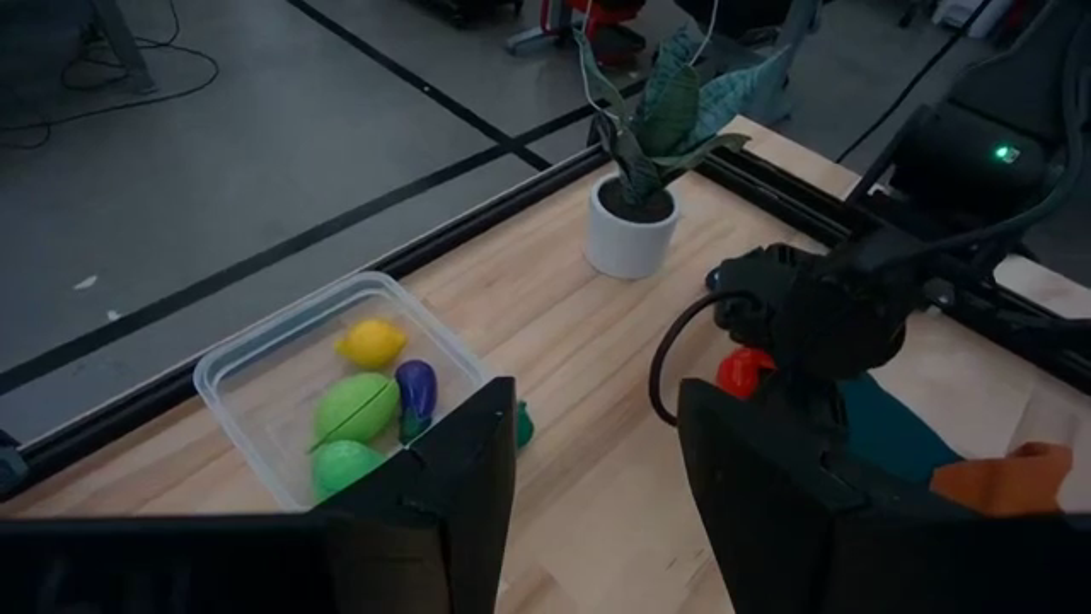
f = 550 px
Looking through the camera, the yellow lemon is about 47 cm away.
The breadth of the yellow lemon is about 4 cm.
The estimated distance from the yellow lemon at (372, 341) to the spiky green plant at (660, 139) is 32 cm.
